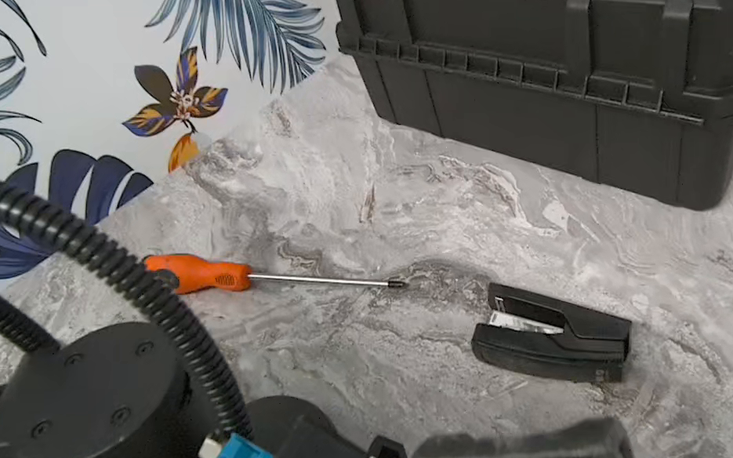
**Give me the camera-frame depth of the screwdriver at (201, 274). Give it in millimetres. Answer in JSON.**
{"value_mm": 517}

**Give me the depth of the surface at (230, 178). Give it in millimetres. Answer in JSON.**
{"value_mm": 665}

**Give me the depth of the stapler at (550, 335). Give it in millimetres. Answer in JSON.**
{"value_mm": 339}

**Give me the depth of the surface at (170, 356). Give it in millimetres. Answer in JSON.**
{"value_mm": 235}

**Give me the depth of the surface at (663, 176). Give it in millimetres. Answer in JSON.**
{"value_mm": 392}

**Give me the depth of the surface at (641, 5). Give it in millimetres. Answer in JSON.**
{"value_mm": 319}

